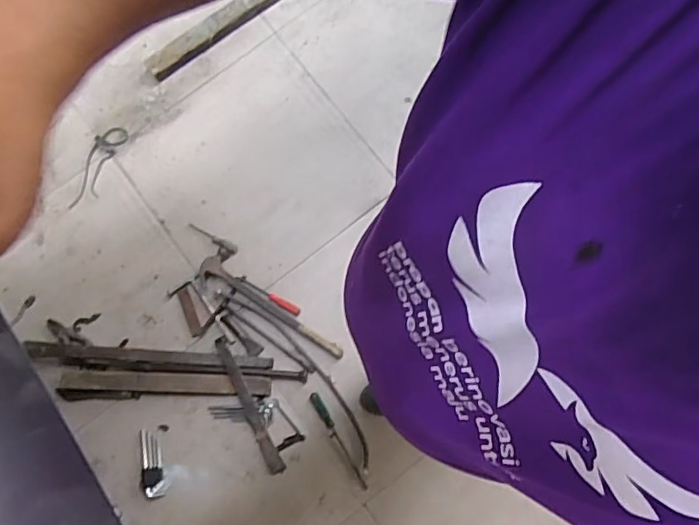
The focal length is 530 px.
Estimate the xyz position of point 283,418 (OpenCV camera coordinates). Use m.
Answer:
(-0.169, 0.398, 1.358)

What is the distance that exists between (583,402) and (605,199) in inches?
4.72

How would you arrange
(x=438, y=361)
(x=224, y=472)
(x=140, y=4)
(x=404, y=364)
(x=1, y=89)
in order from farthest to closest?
1. (x=224, y=472)
2. (x=404, y=364)
3. (x=438, y=361)
4. (x=140, y=4)
5. (x=1, y=89)

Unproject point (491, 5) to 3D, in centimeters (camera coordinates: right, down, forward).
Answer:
(5.9, -10.6, 22.0)

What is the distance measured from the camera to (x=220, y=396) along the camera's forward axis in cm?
136.5

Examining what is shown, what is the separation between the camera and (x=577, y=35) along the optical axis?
7.87 inches

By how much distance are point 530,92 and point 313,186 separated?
4.116 ft

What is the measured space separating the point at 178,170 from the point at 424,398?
4.026ft

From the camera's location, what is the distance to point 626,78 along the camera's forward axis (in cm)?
19.3

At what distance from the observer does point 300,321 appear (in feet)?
4.560

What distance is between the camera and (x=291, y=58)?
1484 mm

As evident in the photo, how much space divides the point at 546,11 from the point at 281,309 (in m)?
1.240

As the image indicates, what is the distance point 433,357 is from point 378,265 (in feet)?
0.263

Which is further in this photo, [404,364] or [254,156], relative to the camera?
[254,156]

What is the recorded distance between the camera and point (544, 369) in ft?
0.980

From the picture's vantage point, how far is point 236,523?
1.320 m

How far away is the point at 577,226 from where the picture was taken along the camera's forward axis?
0.756ft

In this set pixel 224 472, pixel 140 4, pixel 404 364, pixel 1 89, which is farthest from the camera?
pixel 224 472

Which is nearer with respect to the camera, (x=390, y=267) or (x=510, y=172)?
(x=510, y=172)

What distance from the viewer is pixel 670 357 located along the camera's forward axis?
0.218 metres

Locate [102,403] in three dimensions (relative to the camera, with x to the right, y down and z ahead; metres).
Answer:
(-0.629, 0.360, 1.355)

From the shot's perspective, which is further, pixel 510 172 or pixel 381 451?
pixel 381 451

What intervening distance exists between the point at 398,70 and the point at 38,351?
1207 millimetres
